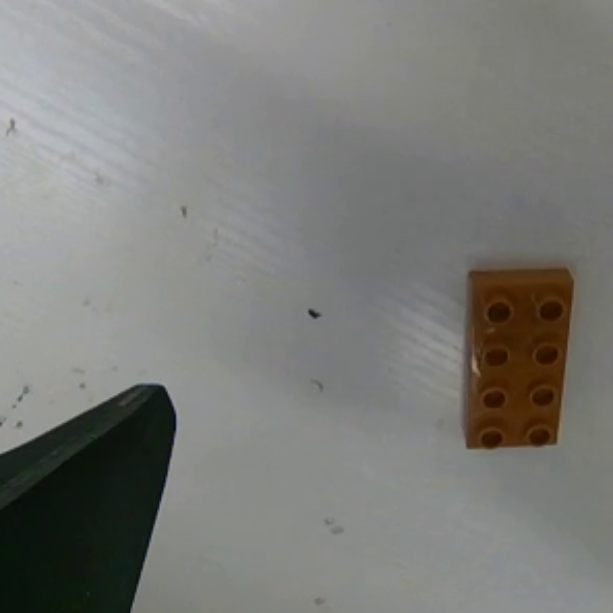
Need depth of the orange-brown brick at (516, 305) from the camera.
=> The orange-brown brick at (516, 305) sits about 250 millimeters away.
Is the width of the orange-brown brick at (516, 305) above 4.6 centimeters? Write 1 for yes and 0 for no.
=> 0
